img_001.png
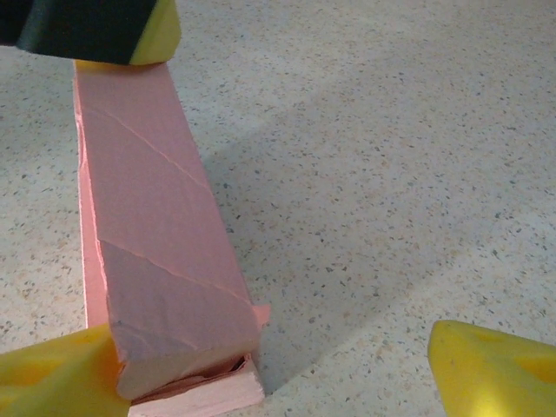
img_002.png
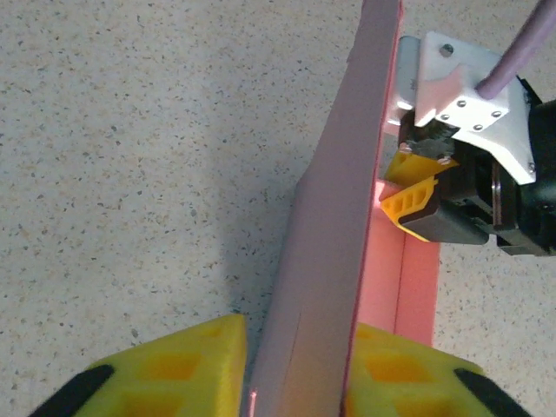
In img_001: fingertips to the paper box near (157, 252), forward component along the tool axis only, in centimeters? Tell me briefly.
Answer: About 1.1 cm, forward only.
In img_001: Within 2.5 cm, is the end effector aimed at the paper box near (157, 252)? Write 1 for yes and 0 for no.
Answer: 0
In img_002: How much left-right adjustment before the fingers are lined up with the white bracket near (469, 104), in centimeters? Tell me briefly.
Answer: I'd say 7.3 cm right.
